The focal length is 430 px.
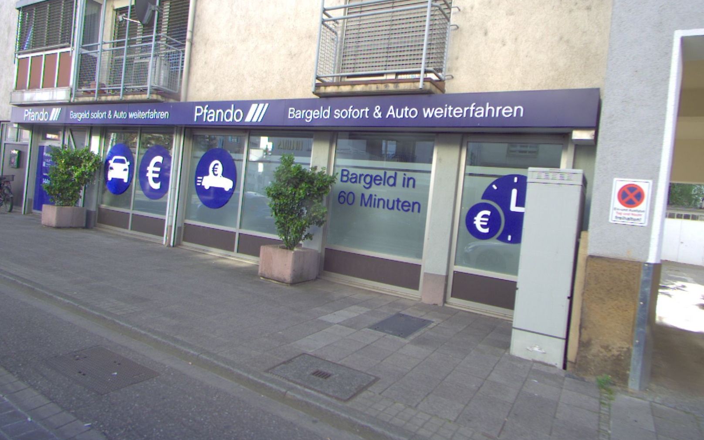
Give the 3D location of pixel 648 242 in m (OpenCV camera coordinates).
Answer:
(2.67, 0.19, 3.80)

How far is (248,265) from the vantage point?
8.05 m

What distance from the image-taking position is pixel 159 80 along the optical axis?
910cm

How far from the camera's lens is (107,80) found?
1070 centimetres

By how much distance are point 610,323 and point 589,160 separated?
2186 mm

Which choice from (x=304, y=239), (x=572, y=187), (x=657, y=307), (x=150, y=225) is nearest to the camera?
(x=657, y=307)

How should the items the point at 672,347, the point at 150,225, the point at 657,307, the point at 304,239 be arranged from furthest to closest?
the point at 150,225 > the point at 304,239 > the point at 672,347 > the point at 657,307

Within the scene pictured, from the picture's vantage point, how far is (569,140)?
5471 mm

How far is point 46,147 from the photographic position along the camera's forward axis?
1232cm

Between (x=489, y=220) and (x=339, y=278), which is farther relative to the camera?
(x=339, y=278)

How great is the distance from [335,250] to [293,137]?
286 cm

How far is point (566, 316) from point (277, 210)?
4.34 metres

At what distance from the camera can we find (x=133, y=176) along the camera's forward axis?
33.8 feet

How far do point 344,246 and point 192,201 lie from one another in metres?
3.94

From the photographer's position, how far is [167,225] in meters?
9.25

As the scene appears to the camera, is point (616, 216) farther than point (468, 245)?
No

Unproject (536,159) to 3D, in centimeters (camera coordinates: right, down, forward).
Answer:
(351, -111, 807)

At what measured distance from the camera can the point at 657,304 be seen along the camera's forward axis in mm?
3808

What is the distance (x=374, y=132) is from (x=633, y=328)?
427cm

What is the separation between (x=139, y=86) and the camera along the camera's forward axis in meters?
9.21

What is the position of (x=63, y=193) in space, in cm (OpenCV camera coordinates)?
(-683, -60, 1038)

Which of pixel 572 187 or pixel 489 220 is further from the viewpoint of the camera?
pixel 489 220

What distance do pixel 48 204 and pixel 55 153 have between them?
261 centimetres
